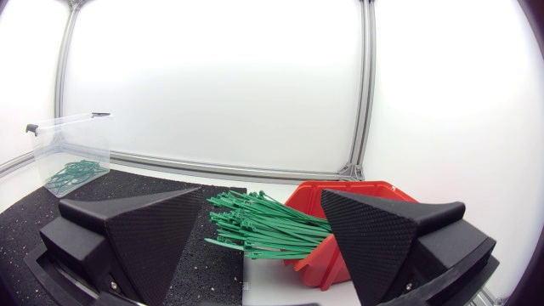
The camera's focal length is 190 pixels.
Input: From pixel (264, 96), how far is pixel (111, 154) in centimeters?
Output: ~61.6 cm
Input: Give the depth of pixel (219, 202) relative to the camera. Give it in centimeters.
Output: ~27.0 cm
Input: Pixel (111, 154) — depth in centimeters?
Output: ~57.1 cm
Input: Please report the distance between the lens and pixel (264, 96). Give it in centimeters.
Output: ~59.8 cm
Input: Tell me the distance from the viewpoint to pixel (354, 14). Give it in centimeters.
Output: ~54.1 cm
